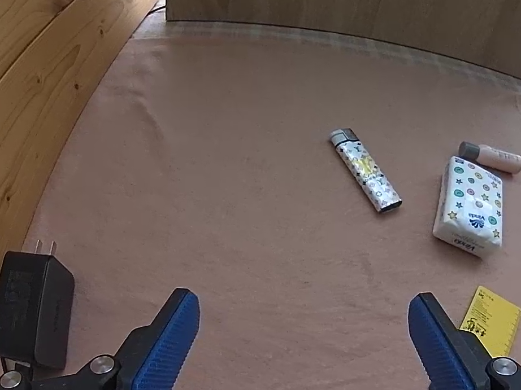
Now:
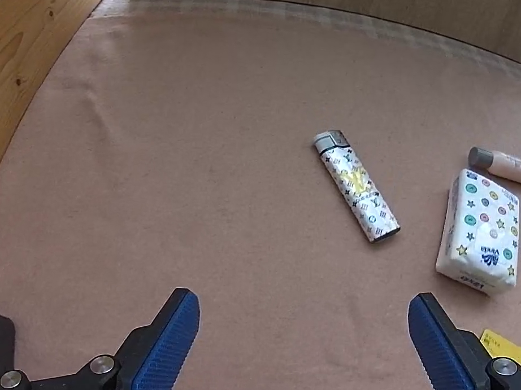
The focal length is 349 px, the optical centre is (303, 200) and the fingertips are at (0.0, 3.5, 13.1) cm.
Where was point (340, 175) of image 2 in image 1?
[351, 162]
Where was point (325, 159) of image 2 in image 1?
[339, 150]
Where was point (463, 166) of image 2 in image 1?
[453, 155]
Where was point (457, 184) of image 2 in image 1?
[447, 168]
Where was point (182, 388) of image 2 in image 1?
[221, 326]
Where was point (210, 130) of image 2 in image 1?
[244, 129]
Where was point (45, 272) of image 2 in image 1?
[104, 237]
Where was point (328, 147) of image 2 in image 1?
[341, 141]
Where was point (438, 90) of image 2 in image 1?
[433, 99]
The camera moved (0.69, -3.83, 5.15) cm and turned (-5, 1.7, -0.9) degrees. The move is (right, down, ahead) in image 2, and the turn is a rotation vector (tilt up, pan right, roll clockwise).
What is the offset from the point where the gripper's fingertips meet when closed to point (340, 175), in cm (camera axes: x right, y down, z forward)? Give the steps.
Same point in image 1: (351, 162)
Lens distortion: small
With the camera's turn undone = (351, 162) rotated by (5, -1.7, 0.9) degrees = (342, 132)
Parallax in y = 132 - 175 = -43 px
Pixels from centre = 132 - 200 = -68 px
Depth = (focal length × move down - pixels from centre × move ahead) / parallax = (349 × (-3.83) - (-68) × 5.15) / (-43) = (-1336.67 - (-350.2)) / (-43) = -986.47 / (-43) = 22.9 cm
Right of the camera = (x - centre x) × depth / focal length = (340 - 303) × 22.9 / 349 = 2.4 cm
Down from the camera = (y - centre y) × depth / focal length = (175 - 200) × 22.9 / 349 = -1.6 cm
Offset = (right, down, depth) - fingertips = (2.4, -1.6, 22.9) - (0.0, 3.5, 13.1) = (2.4, -5.1, 9.8) cm
Would the fingertips close on that exact spot? no
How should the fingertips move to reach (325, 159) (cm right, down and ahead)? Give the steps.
Same point in image 1: (339, 150)
Lens distortion: small
With the camera's turn undone = (339, 150) rotated by (5, -1.7, 0.9) degrees = (330, 119)
Parallax in y = 119 - 159 = -40 px
Pixels from centre = 119 - 200 = -81 px
Depth = (focal length × move down - pixels from centre × move ahead) / parallax = (349 × (-3.83) - (-81) × 5.15) / (-40) = (-1336.67 - (-417.15)) / (-40) = -919.52 / (-40) = 23.0 cm
Right of the camera = (x - centre x) × depth / focal length = (325 - 303) × 23.0 / 349 = 1.4 cm
Down from the camera = (y - centre y) × depth / focal length = (159 - 200) × 23.0 / 349 = -2.7 cm
Offset = (right, down, depth) - fingertips = (1.4, -2.7, 23.0) - (0.0, 3.5, 13.1) = (1.4, -6.2, 9.9) cm
Would the fingertips close on that exact spot? no
